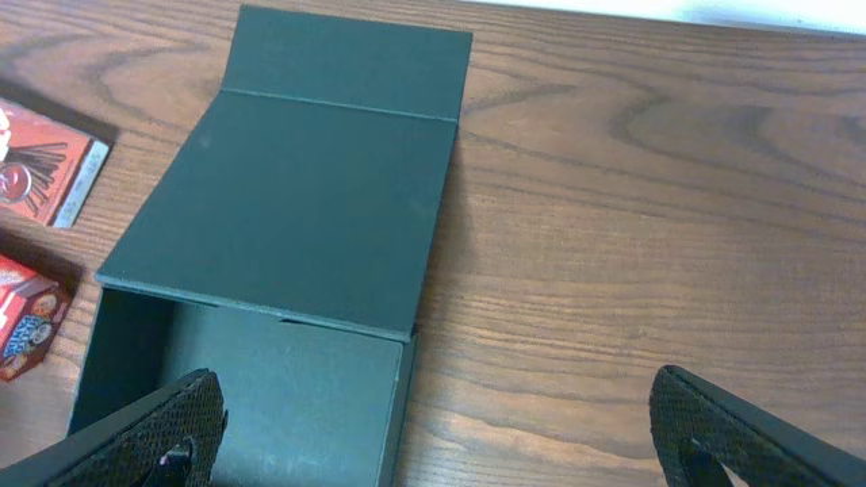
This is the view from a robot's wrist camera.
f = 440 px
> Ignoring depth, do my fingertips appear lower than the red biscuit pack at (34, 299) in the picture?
Yes.
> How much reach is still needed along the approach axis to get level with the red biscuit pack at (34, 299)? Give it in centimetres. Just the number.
20.4
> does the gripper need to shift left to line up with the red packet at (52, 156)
Yes.
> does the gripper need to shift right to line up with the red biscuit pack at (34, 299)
No.
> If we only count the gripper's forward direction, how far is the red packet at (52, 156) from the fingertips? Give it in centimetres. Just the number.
27.2
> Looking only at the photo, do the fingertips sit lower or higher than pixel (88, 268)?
Lower.
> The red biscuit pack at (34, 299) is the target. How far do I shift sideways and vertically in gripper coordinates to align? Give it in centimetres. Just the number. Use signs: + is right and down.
(-29.7, 10.4)
